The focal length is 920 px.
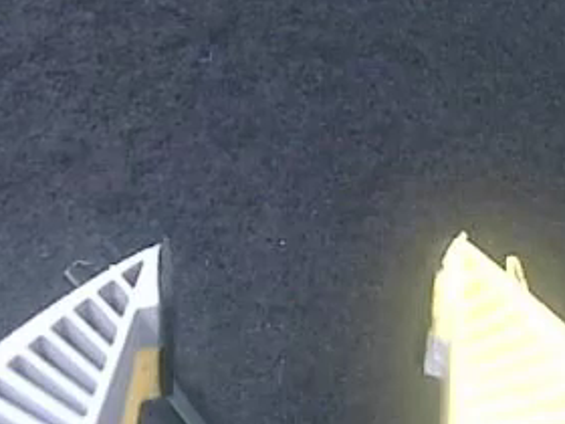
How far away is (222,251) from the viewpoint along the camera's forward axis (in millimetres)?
216

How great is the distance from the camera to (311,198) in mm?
226

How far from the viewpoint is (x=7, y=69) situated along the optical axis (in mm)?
232

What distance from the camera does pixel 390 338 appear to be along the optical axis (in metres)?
0.211

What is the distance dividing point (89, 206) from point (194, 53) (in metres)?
0.054

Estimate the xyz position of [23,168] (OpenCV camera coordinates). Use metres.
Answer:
(-0.062, -0.010, 0.218)

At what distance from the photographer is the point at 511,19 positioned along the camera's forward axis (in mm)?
267

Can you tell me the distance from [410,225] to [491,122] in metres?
0.042

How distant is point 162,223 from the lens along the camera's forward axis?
217 mm

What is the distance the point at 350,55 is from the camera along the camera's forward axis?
251 mm

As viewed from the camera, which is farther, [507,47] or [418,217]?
[507,47]

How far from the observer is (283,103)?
24.0 centimetres

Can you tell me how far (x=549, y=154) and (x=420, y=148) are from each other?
3.5 cm

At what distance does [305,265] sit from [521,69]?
3.58 inches

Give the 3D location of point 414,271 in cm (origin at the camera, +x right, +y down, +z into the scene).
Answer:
(3.1, 1.4, 22.1)

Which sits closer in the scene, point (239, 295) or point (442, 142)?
point (239, 295)

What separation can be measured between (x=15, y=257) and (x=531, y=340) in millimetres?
136

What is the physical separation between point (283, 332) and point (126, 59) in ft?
0.278

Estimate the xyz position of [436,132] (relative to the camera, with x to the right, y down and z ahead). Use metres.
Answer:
(0.041, -0.021, 0.242)

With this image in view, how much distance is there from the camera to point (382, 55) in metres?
0.253

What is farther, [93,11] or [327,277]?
[93,11]
